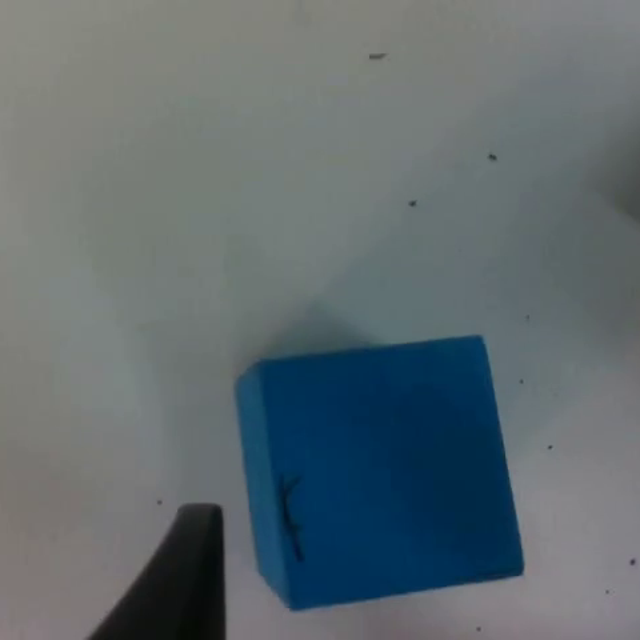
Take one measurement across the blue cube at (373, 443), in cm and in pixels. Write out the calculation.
Physical span ≈ 4.9 cm
Opposite edges: (360, 349), (395, 595)
Span in the image = √((395 − 360)² + (595 − 349)²) = 248 px
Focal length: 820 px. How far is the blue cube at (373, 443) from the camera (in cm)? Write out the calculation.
Depth = focal length × physical span ÷ span in the image = 820 × 4.9 ÷ 248 = 16.2 cm
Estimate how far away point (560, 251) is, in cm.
23.1
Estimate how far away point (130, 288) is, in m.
0.218
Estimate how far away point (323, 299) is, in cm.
22.2
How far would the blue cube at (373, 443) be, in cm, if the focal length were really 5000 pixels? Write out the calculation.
Depth = focal length × physical span ÷ span in the image = 5000 × 4.9 ÷ 248 = 98.8 cm
